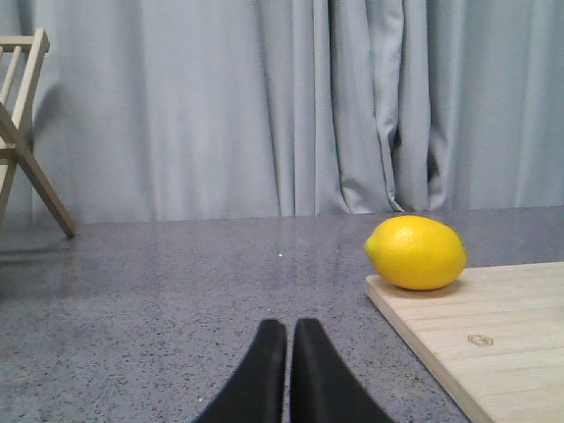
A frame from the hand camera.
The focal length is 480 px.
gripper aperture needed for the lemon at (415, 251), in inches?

Best guess: 3.4 inches.

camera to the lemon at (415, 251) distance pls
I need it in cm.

Close to 39.7 centimetres.

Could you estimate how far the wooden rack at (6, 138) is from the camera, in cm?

Around 48.8 centimetres.

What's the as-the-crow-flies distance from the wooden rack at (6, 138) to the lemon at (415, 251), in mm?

I get 411 millimetres.

